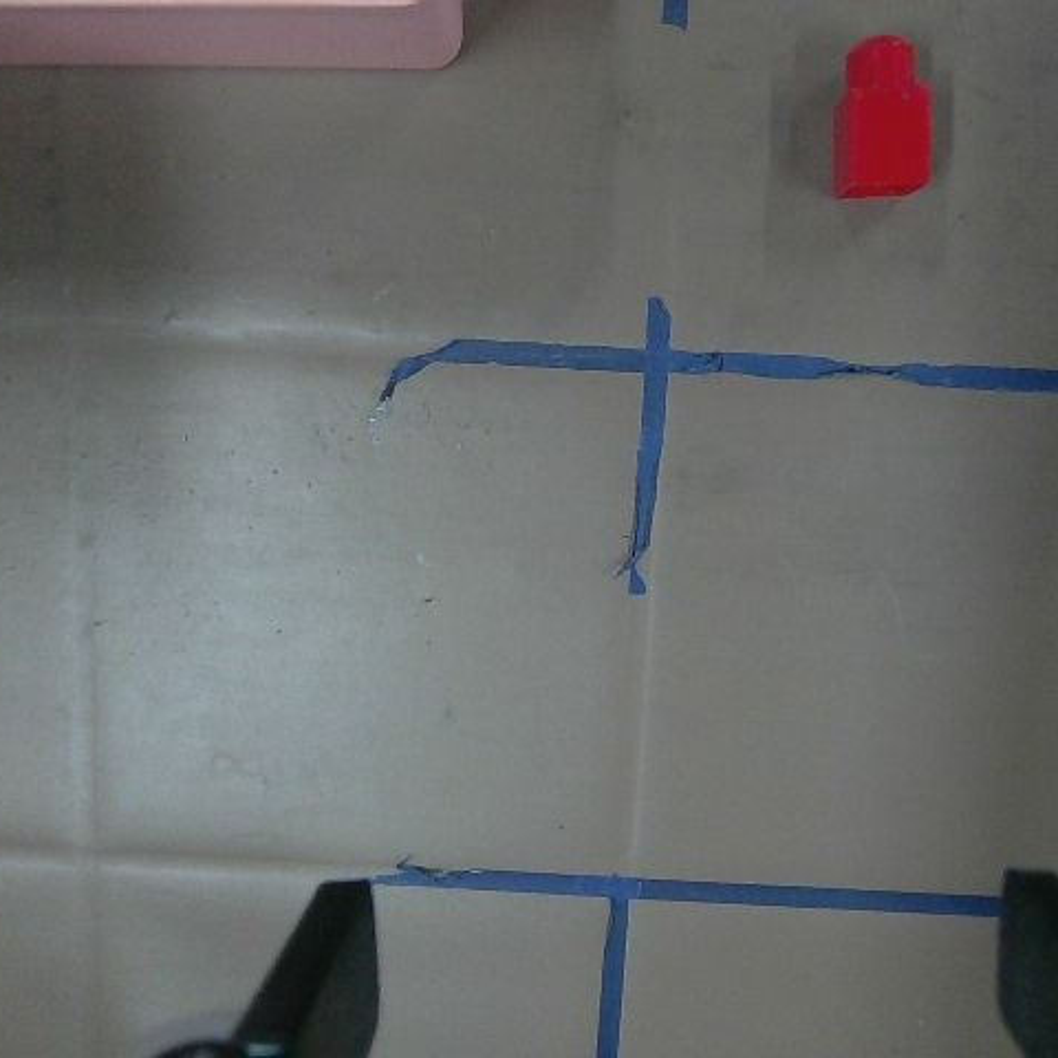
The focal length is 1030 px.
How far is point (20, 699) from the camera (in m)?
0.46
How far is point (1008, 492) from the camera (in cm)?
44.7
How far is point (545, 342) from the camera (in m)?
0.44
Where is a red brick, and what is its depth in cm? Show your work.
Location: (880, 117)
Edge pixels: (834, 117), (933, 117)
Size in pixels = 933 - 834 = 99 px
Actual size ≈ 3.8 cm
Distance from the camera = focal length · actual size / size in pixels = 1030 · 3.8 / 99 = 39.5 cm
